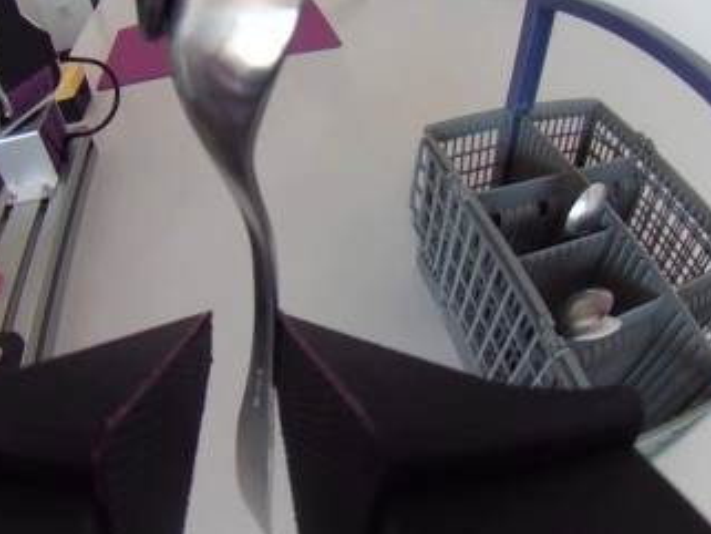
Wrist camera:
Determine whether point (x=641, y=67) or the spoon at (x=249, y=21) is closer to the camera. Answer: The spoon at (x=249, y=21)
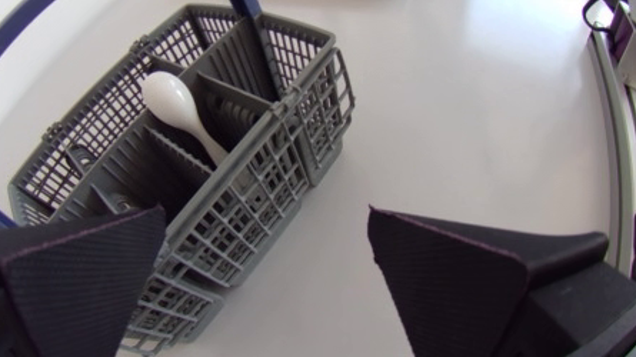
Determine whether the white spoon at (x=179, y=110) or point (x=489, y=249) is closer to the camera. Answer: Point (x=489, y=249)
